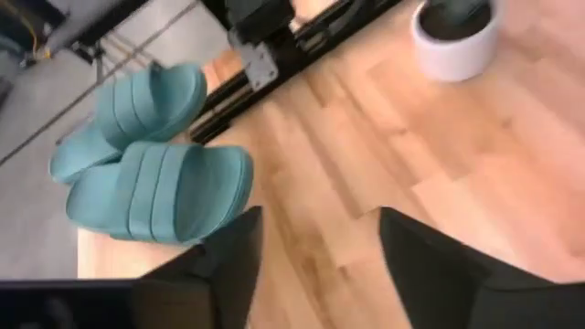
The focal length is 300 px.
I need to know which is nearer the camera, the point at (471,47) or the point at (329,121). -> The point at (471,47).
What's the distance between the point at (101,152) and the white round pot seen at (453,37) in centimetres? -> 44.7 cm.
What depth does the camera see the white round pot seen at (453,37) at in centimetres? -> 35.6 cm.
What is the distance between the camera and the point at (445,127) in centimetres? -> 38.4 cm.
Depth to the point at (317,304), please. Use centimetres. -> 37.1 cm.
